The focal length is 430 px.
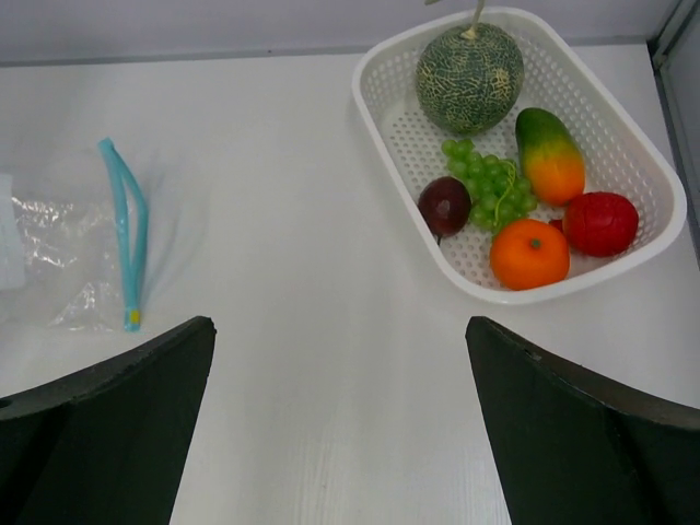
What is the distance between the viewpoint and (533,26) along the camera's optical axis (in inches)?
19.35

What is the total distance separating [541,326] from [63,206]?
2.030 ft

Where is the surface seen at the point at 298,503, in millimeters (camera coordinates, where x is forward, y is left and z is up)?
(402, 49, -225)

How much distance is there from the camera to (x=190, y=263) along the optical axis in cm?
51.9

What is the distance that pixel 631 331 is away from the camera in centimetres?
42.3

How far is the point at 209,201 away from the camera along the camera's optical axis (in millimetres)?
553

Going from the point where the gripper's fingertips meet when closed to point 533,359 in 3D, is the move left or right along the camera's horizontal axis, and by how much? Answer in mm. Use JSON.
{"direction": "right", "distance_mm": 48}

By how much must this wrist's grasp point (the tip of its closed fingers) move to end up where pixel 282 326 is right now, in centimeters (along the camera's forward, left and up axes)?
(32.4, 7.0, -4.6)

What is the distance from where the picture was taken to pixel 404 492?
0.394 m

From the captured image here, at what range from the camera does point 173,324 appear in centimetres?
49.0

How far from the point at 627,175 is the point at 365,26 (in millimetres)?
411

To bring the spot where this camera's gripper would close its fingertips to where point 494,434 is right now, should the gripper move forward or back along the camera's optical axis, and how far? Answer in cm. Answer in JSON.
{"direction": "back", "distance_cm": 2.6}

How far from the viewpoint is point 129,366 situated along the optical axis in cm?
9.5

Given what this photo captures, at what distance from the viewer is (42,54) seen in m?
0.726

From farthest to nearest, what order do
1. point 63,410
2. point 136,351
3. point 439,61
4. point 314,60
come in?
point 314,60 > point 439,61 > point 136,351 > point 63,410

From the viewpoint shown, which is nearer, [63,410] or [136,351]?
[63,410]

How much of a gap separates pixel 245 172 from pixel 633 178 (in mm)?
447

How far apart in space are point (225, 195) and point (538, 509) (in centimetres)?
52.2

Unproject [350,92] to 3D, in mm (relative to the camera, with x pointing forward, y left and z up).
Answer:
(596, -1, 242)

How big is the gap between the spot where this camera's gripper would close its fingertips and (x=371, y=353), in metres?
0.309

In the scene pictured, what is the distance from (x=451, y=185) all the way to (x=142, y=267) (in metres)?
0.380

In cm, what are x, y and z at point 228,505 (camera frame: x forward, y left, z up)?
(41.0, 11.8, -23.1)

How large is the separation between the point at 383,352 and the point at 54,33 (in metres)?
0.734

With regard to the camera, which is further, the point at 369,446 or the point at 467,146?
the point at 467,146

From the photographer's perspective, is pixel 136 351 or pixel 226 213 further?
pixel 226 213

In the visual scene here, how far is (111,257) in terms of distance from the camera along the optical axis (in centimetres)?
53.8

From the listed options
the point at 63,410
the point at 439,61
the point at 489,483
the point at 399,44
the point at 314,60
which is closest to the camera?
the point at 63,410
